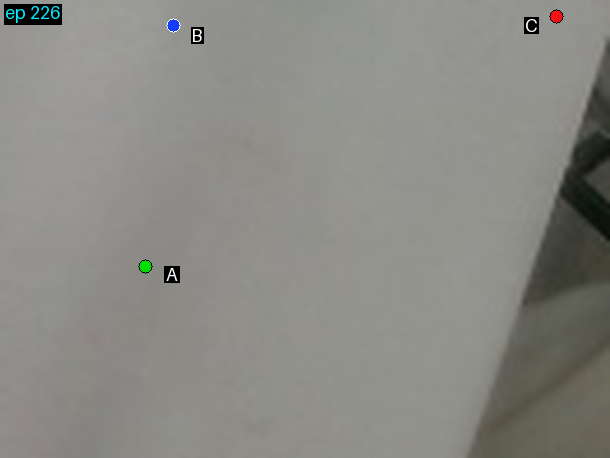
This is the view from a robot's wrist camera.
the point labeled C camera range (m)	0.31
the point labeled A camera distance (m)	0.29
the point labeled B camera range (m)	0.29
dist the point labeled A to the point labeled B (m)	0.07
